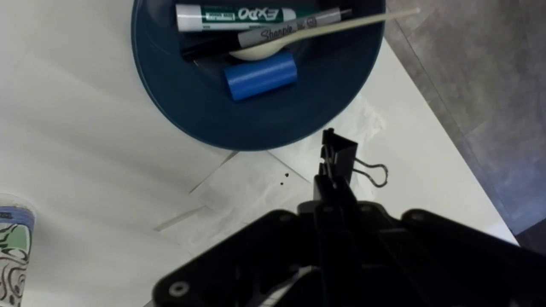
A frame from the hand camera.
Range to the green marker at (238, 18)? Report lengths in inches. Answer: 9.4 inches from the camera.
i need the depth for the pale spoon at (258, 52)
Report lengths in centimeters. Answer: Close to 25.2 centimeters.
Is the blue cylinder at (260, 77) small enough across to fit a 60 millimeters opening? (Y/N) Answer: Y.
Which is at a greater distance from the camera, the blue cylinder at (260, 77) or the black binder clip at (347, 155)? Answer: That would be the blue cylinder.
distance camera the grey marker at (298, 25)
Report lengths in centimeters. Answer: Somewhere near 24.2 centimeters.
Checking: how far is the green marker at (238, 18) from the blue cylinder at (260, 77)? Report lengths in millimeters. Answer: 51 millimeters
